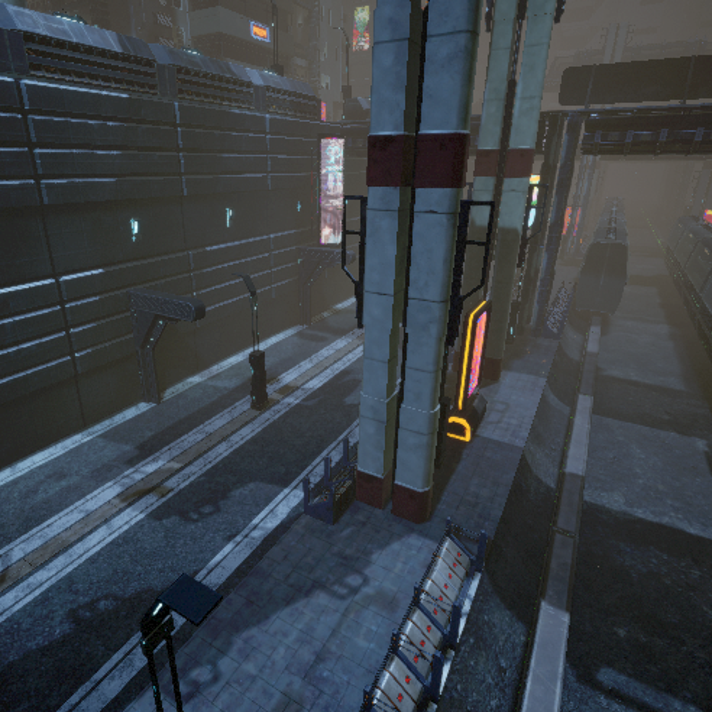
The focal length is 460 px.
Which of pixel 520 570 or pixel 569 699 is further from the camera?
pixel 520 570

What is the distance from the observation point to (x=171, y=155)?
1798cm

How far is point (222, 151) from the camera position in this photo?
807 inches

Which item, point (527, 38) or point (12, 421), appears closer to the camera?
point (12, 421)

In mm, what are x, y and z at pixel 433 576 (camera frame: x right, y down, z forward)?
(1726, 5057, 11041)

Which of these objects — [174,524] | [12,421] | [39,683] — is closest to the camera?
[39,683]

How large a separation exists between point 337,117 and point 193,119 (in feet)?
133

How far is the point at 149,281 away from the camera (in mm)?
18581

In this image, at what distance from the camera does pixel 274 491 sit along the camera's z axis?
47.7 ft

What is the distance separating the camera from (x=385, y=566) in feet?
39.8

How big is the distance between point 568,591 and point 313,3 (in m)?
48.2

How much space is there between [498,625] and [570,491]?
19.3 feet

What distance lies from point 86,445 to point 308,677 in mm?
11655

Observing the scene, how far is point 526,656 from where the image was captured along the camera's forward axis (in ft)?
36.8

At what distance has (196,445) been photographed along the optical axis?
16.6 metres

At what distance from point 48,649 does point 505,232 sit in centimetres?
2007

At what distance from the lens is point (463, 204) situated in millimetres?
10264

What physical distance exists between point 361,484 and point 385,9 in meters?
11.8

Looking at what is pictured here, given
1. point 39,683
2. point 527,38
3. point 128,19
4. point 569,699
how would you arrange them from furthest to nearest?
point 128,19, point 527,38, point 569,699, point 39,683

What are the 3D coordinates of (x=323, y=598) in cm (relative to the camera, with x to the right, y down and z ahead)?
(-82, 571, 1115)

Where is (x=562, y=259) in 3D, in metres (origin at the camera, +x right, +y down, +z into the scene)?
(21.95, -10.48, 51.39)

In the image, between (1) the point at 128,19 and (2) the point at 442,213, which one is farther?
(1) the point at 128,19

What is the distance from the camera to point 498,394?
21345mm
